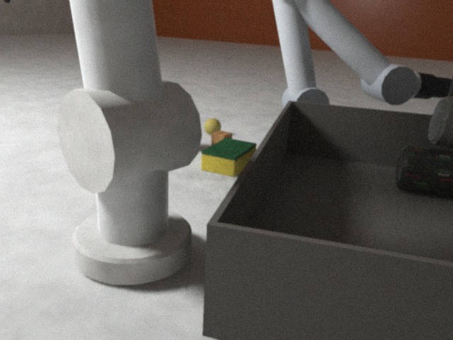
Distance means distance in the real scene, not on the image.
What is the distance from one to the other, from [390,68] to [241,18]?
141.13 inches

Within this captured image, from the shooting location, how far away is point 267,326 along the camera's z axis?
0.380m

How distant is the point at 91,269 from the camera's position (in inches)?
18.38

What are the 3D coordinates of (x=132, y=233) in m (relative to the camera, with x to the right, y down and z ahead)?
(-0.107, 0.072, 0.476)

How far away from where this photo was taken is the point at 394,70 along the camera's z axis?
0.899 m

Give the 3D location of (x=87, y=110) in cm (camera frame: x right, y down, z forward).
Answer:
(-13.8, -5.8, 41.6)

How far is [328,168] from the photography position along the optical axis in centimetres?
86.1

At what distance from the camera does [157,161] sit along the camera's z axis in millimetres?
450

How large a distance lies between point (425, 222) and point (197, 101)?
3.091ft

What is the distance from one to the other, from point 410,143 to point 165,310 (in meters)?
0.649

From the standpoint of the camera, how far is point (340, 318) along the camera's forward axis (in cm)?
35.7

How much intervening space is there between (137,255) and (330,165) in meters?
0.532

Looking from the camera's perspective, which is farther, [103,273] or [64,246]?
[64,246]

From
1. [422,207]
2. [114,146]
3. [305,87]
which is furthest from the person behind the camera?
[305,87]

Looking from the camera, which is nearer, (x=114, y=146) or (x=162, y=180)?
(x=114, y=146)

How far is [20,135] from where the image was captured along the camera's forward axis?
0.970 meters

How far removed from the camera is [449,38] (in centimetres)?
352.8
